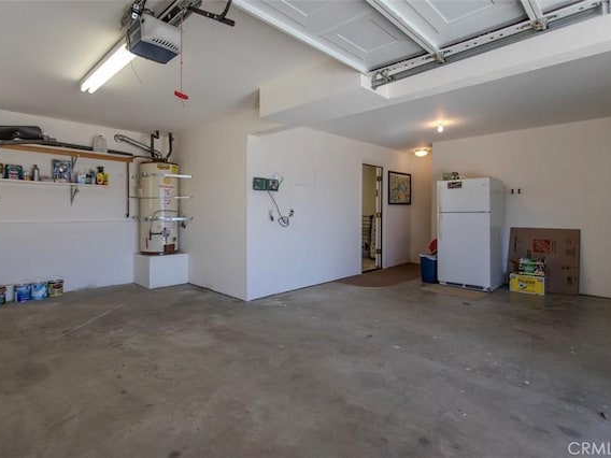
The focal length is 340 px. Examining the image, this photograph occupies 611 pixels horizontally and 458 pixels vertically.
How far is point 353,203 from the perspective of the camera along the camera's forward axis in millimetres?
6176

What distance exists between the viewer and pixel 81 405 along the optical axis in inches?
81.8

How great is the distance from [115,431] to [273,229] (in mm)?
3273

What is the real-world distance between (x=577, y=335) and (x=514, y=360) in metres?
1.06

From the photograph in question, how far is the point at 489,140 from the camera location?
18.8 ft

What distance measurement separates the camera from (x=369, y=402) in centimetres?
217

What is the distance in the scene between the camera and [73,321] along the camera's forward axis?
3.63 metres

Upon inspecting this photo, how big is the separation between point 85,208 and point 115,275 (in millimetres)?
1177

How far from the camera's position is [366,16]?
220 cm

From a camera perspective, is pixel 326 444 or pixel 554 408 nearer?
pixel 326 444

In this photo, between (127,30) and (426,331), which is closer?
(127,30)

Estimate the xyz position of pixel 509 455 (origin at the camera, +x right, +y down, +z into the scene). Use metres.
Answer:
(1.01, 1.12, 1.72)

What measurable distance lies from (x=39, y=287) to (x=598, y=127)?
8039 mm

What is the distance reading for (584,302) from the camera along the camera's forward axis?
4.57 m

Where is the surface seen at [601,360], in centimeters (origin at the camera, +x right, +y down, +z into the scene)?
(236, 105, 280)

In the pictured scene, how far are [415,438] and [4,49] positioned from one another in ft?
13.7

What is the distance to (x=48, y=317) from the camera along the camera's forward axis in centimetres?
377

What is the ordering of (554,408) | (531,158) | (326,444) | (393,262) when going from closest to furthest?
(326,444)
(554,408)
(531,158)
(393,262)

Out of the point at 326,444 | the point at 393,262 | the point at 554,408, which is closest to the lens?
the point at 326,444

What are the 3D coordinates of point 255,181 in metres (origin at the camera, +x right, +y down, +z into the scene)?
(-0.68, -0.64, 4.57)

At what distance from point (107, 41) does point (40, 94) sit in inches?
75.3

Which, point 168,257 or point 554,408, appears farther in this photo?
point 168,257

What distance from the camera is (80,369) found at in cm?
256
